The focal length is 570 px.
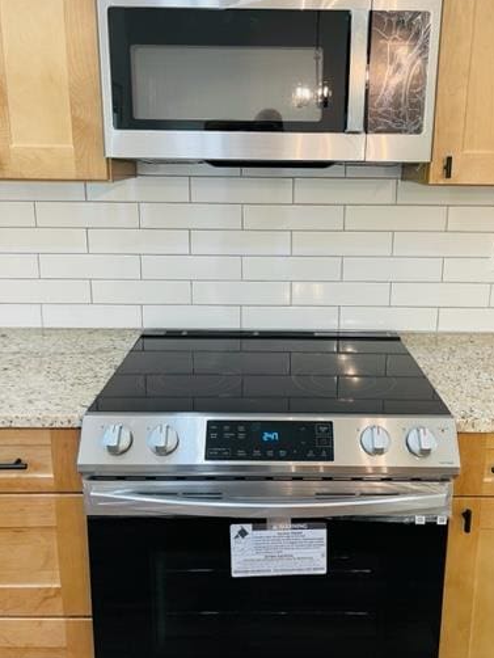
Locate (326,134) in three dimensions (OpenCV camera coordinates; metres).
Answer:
(0.20, -0.48, 1.37)

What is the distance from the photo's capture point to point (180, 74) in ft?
4.45

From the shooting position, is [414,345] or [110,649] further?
[414,345]

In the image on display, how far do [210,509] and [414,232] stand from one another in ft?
3.50

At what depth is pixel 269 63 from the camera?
1.34 m

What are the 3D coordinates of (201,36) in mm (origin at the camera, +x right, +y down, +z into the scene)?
(-108, -692, 1323)

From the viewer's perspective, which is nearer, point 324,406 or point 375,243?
point 324,406

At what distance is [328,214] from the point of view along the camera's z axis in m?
1.78

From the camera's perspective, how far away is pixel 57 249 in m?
1.84

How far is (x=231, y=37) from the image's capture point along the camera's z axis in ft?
4.33

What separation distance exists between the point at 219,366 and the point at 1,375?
563mm

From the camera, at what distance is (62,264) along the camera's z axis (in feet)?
6.07

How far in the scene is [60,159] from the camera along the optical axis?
4.80ft

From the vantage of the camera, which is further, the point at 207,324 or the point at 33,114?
the point at 207,324

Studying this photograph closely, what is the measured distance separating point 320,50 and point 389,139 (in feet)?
0.89

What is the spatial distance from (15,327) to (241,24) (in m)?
1.19

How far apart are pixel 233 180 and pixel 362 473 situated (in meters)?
0.99

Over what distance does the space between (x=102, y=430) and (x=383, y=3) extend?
1168 mm

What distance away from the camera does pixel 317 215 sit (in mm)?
1781

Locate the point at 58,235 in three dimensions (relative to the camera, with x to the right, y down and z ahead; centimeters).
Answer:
(-60, -30, 183)

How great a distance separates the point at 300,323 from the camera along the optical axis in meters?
1.87
